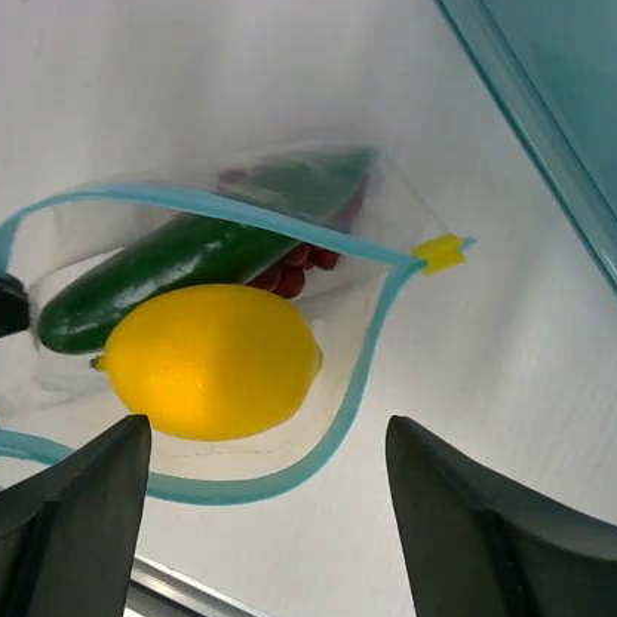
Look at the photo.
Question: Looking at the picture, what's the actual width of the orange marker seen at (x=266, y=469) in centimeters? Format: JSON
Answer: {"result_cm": null}

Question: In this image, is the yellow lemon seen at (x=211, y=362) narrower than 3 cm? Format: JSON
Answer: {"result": false}

